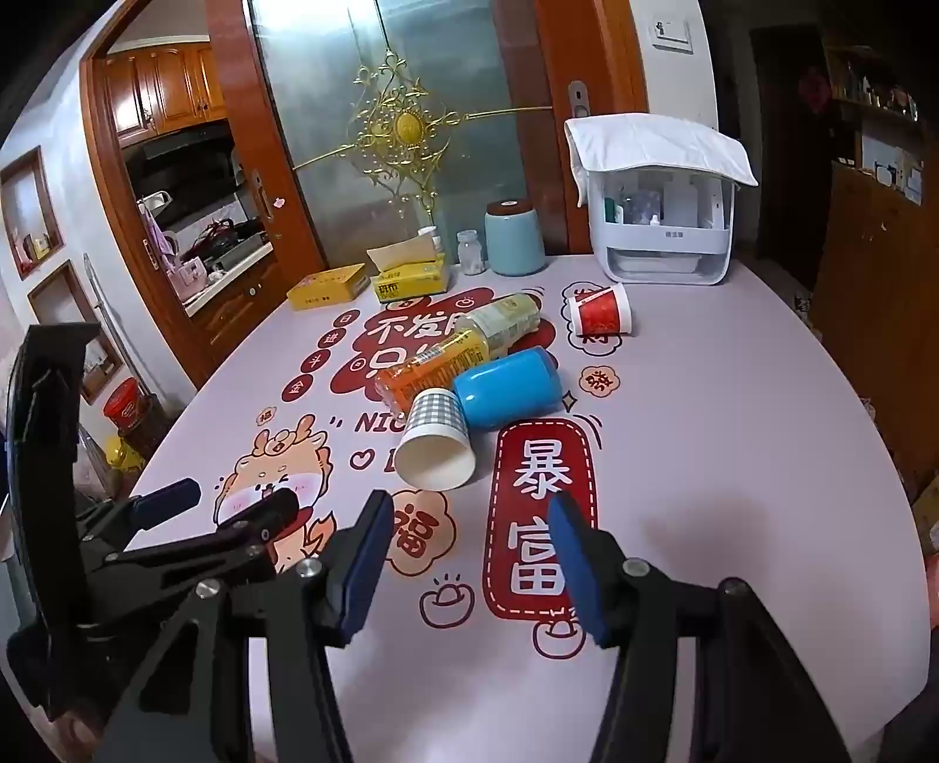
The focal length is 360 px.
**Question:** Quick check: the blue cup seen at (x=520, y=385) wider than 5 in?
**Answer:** no

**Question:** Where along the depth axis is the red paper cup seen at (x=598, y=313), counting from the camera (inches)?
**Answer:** The depth is 17.1 in.

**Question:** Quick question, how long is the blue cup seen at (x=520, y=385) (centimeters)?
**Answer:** Somewhere around 10.0 cm.

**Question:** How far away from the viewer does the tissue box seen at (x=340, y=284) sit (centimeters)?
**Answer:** That's 69.6 cm.

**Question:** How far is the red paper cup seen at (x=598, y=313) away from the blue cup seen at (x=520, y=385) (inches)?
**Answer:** Close to 6.8 in.

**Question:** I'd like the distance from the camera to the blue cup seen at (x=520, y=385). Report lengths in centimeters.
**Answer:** About 35.1 cm.

